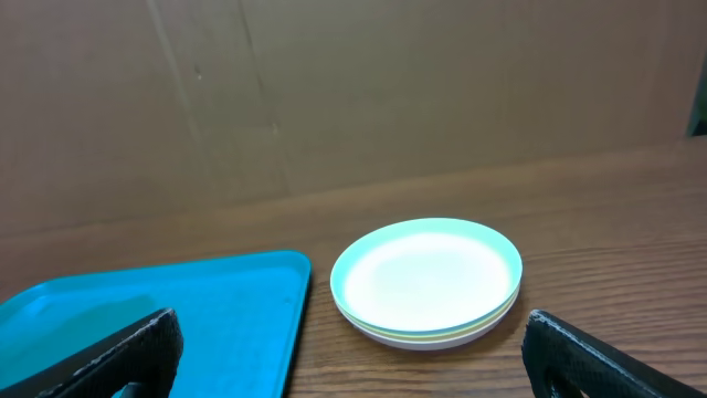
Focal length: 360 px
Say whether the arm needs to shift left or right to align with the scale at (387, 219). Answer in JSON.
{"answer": null}
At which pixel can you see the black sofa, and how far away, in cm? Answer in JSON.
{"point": null, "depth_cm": null}
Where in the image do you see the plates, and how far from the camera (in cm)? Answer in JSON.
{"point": [426, 282], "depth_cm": 36}
